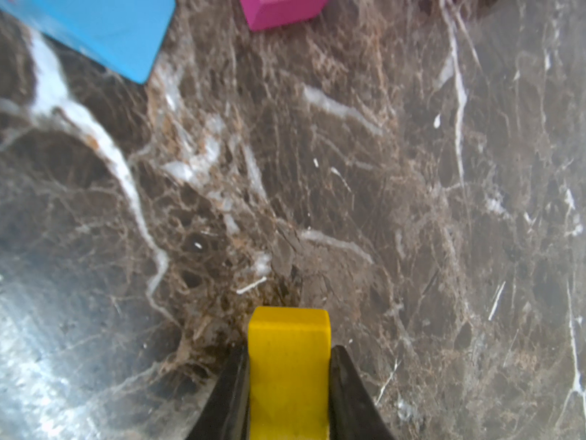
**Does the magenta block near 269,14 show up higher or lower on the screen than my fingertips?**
higher

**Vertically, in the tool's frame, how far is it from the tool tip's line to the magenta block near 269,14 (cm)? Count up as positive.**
+10.8

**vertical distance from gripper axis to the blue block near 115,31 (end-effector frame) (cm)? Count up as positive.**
+10.0

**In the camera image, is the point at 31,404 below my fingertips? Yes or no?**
yes

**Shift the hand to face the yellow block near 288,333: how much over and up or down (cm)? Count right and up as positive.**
[+0.0, +1.9]

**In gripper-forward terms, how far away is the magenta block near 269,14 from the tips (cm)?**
3.9

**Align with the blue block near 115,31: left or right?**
left

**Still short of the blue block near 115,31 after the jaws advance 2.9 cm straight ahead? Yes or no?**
no

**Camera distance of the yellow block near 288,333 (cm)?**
8.3

